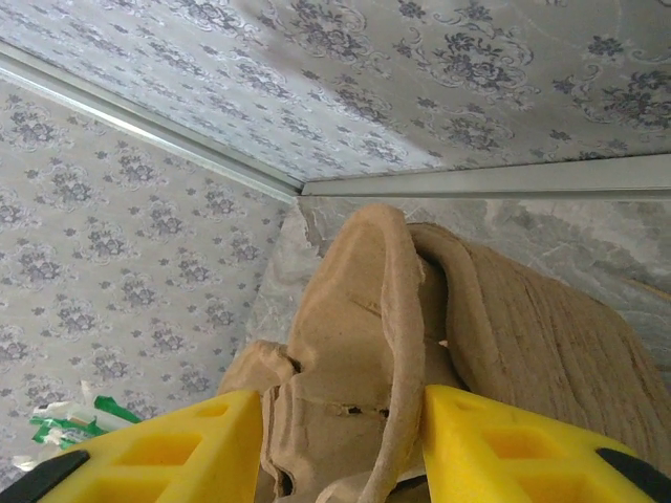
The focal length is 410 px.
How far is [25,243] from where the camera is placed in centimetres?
54.4

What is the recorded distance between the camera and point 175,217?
629mm

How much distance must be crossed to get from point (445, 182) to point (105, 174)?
478mm

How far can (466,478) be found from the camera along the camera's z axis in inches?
2.46

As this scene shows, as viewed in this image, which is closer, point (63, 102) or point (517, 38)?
point (517, 38)

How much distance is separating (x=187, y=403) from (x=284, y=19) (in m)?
0.616

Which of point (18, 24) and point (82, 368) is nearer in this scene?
point (18, 24)

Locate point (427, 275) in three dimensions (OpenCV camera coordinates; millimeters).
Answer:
(31, 8, 141)

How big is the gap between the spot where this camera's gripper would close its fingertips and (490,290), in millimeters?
67

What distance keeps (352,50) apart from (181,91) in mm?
268

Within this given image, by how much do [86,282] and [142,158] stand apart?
19.6 cm

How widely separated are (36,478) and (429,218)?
33.3cm

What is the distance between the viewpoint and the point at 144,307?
0.622 m

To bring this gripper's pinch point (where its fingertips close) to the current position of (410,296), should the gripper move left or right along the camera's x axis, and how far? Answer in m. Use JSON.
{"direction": "right", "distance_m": 0.018}

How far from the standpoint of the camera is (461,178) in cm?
35.3

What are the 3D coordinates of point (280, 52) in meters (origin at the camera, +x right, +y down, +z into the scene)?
(-0.039, -0.138, 0.282)

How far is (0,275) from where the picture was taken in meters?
0.535

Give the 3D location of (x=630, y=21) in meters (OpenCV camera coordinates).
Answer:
(0.115, -0.090, 0.159)

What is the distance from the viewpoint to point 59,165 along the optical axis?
0.552 metres

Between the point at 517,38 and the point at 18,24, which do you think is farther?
the point at 18,24

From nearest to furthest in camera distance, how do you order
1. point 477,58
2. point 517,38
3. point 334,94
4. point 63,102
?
1. point 517,38
2. point 477,58
3. point 334,94
4. point 63,102

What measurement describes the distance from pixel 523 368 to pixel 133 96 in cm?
57.0

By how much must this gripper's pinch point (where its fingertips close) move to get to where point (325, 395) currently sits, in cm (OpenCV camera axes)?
(-0.6, 2.4, 7.4)

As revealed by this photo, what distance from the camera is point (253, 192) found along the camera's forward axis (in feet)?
2.241

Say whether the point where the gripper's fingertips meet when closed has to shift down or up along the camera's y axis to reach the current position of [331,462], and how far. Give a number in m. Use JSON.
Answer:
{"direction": "down", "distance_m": 0.045}

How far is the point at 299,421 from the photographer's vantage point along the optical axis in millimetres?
163

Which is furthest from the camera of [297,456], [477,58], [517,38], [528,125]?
[528,125]
